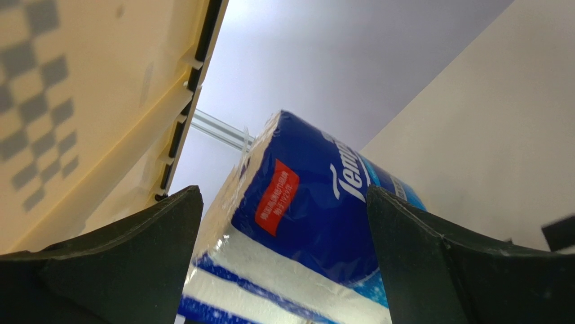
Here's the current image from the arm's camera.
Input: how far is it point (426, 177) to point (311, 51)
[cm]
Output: 29.4 cm.
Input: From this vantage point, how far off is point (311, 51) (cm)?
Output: 41.9 cm.
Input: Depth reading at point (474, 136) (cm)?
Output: 16.2 cm.
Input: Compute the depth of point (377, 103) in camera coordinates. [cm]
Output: 45.3 cm.
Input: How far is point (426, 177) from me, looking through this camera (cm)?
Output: 18.4 cm.
